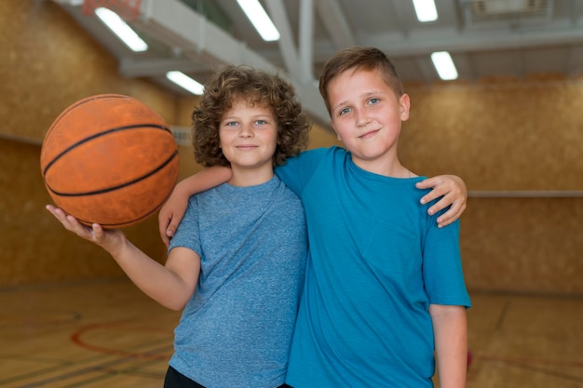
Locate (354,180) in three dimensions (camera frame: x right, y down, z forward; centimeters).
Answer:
(16, -4, 150)

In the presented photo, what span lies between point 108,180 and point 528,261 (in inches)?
425

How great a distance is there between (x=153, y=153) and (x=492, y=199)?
10565 millimetres

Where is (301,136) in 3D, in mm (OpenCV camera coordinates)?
(29, -171, 1727)

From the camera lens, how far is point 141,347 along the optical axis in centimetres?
459

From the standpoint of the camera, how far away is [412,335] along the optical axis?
1373mm

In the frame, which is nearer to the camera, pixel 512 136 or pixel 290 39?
pixel 290 39

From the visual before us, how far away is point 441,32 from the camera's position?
29.7 feet

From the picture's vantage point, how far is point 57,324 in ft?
18.4

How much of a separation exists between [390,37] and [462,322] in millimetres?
8611

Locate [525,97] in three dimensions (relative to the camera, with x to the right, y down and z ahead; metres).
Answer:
(4.39, -1.82, 10.93)

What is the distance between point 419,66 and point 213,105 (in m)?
9.57

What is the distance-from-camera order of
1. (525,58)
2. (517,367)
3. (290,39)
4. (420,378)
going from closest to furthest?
1. (420,378)
2. (517,367)
3. (290,39)
4. (525,58)

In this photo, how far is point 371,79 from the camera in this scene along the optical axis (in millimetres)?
1479

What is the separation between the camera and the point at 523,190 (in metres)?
10.8

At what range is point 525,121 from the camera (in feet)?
35.7

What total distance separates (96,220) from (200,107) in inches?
19.9

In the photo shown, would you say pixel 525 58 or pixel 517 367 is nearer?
pixel 517 367

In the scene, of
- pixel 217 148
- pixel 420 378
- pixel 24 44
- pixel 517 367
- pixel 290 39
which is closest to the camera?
pixel 420 378

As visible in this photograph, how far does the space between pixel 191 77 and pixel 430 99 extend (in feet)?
15.3

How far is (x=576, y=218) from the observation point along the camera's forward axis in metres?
10.5

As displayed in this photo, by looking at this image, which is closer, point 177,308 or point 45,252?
point 177,308

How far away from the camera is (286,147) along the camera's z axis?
168 cm
